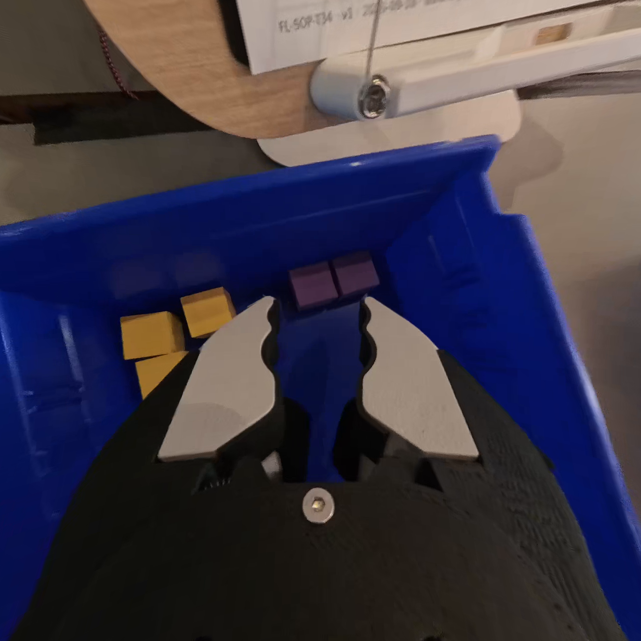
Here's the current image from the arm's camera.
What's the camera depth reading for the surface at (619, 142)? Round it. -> 10 inches or so.
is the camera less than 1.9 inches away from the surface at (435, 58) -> no
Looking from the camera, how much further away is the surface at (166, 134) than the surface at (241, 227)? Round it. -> It's 3 inches farther away.
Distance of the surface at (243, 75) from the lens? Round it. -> Maybe 4 inches.
